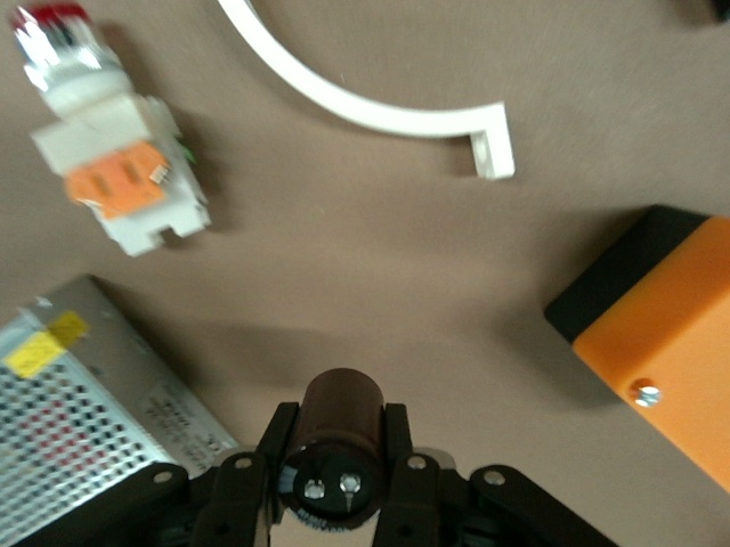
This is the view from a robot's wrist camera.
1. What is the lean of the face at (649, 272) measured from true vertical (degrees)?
8°
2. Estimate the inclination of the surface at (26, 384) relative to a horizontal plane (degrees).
1°
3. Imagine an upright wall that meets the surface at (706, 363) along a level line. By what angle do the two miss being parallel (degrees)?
86°
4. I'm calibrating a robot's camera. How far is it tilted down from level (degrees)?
71°
